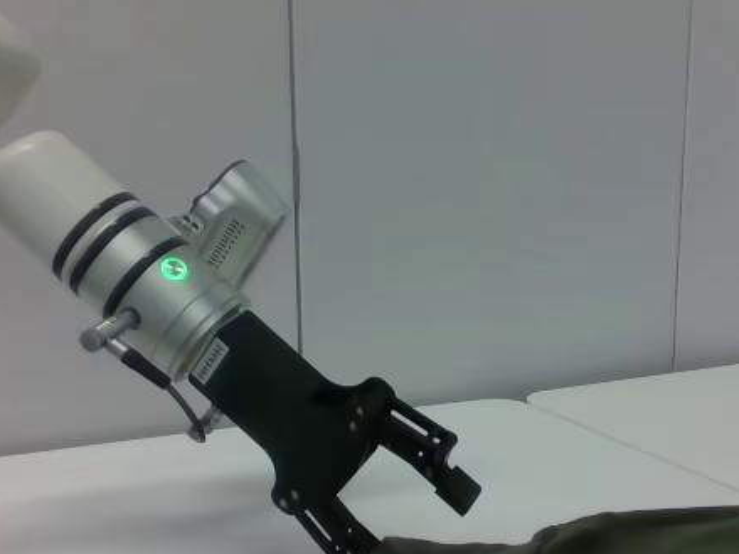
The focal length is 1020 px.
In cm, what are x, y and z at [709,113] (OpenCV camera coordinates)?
(33.0, -15.8, 99.9)

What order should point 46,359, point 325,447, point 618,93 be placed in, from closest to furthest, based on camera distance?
point 325,447, point 46,359, point 618,93

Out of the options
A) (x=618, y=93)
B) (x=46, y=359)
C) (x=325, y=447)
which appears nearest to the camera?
(x=325, y=447)

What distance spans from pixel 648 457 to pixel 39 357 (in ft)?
1.539

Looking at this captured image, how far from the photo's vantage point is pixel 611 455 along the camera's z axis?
0.751 metres

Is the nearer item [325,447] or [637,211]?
[325,447]

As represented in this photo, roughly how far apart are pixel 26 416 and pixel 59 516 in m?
0.164

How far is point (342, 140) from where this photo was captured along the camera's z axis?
860 millimetres

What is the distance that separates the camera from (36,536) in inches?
24.38

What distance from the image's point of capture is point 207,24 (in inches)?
31.61

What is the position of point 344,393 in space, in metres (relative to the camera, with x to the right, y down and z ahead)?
(-0.013, 0.062, 0.539)

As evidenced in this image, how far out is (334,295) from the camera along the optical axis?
88.0 cm

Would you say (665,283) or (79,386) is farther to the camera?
(665,283)

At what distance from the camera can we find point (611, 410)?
2.883ft

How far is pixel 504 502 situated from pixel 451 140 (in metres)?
0.359

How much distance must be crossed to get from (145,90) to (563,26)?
37.6cm

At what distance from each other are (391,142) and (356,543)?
1.394ft

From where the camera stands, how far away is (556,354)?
97.5 centimetres

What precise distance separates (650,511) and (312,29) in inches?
18.25

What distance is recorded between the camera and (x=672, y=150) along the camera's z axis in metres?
0.989

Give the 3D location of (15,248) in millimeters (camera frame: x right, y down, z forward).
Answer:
(-266, -21, 777)

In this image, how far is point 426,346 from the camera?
3.018 feet

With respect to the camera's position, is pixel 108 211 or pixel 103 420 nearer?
pixel 108 211
